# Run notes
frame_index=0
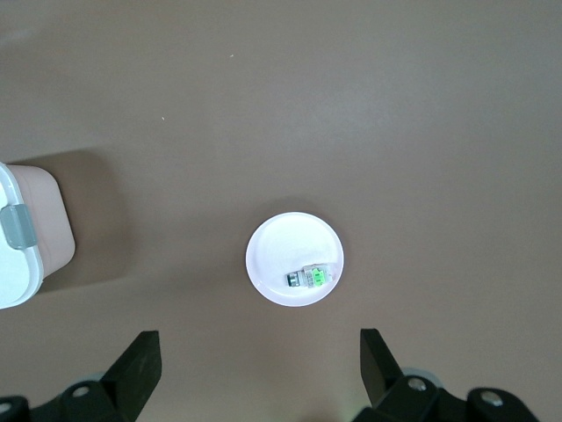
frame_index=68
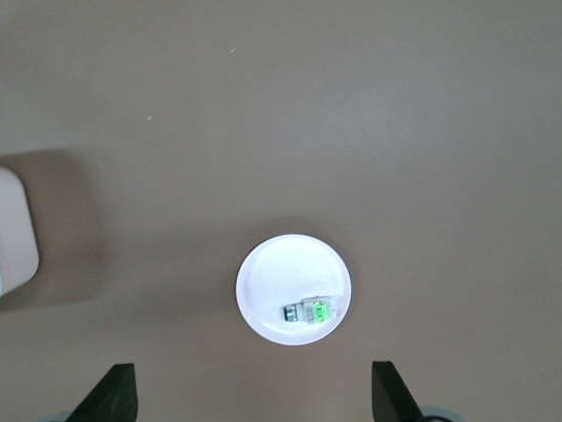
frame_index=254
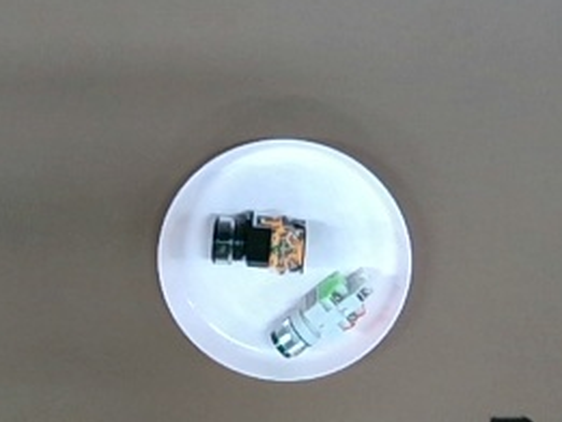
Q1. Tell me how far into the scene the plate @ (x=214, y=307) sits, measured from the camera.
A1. Approximately 63.7 centimeters

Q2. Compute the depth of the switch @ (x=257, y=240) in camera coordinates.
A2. Approximately 60.2 centimeters

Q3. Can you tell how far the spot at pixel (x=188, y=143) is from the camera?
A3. Approximately 60.7 centimeters

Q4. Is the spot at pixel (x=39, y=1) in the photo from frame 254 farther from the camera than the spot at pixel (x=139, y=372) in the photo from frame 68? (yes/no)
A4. No

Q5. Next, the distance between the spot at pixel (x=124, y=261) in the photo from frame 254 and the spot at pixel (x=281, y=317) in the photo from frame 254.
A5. Approximately 12.5 centimeters

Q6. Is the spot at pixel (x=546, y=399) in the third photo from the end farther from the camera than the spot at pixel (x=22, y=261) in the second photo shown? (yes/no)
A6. Yes

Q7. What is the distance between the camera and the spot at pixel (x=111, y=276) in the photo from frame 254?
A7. Approximately 63.9 centimeters

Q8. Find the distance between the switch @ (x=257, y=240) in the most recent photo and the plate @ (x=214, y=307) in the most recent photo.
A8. Approximately 7.0 centimeters

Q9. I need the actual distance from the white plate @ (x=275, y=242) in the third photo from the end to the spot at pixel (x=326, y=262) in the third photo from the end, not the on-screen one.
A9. Approximately 10.5 centimeters

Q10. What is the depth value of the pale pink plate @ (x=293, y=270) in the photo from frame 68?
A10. Approximately 64.9 centimeters

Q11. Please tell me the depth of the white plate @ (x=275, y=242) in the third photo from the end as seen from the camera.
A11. Approximately 64.8 centimeters

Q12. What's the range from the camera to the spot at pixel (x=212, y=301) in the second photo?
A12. Approximately 66.3 centimeters

